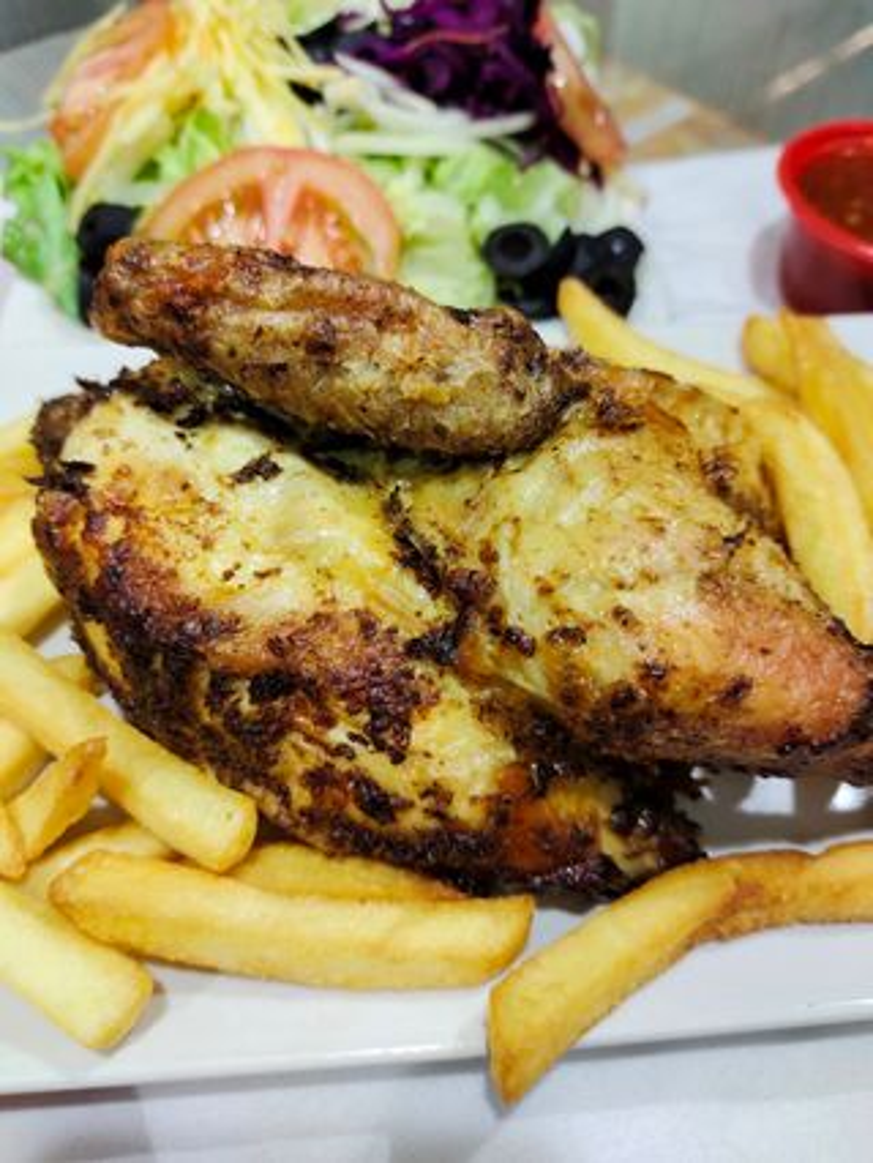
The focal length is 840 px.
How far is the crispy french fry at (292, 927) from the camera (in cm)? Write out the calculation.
Edge pixels: (54, 903), (522, 951)
Physical size ≈ 8.0 cm
Size in the image = sqrt((522 - 54)^2 + (951 - 903)^2) = 470 px
Distance from the camera = focal length * physical size / size in the image = 840 * 8.0 / 470 = 14.3 cm
